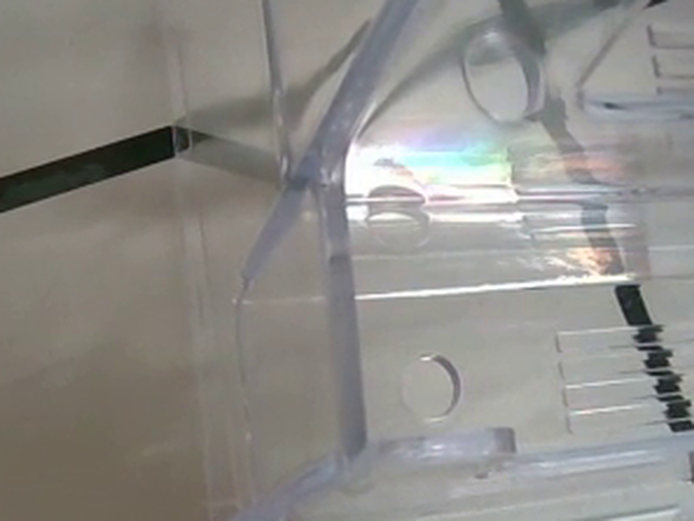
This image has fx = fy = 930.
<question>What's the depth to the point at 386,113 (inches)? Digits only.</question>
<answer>5.0</answer>
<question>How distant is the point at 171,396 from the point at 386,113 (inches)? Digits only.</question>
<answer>1.9</answer>
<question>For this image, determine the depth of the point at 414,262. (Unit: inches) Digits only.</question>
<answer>4.8</answer>
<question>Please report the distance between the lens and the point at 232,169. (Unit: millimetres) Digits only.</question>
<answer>117</answer>
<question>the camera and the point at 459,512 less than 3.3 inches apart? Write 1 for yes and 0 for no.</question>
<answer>0</answer>
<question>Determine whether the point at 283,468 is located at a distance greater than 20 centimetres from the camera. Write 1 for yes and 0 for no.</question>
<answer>0</answer>
